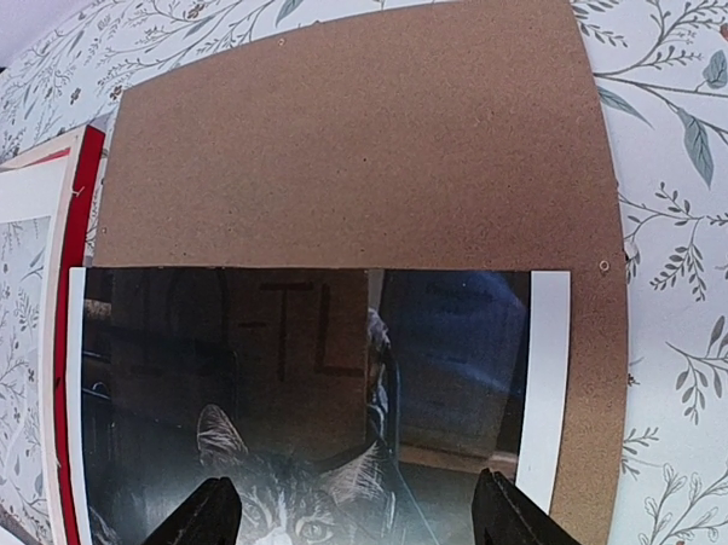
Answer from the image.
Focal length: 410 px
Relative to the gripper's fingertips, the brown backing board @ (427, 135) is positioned thirty-five millimetres to the right, seventy-four millimetres up and one hundred twenty-seven millimetres forward.
